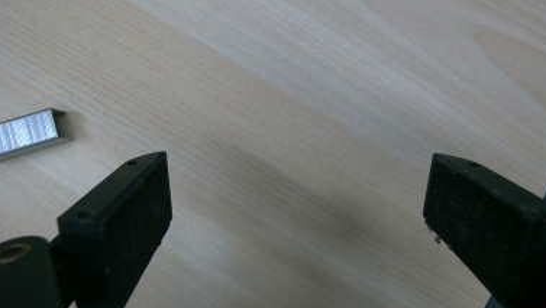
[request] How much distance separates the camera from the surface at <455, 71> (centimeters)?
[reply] Approximately 13.0 centimeters.
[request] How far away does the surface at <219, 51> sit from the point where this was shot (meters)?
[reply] It's about 0.130 meters away.
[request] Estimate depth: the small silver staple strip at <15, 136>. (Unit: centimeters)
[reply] The camera is 11.9 centimeters from the small silver staple strip at <15, 136>.
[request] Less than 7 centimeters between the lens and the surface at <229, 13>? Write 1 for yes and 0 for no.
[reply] 0
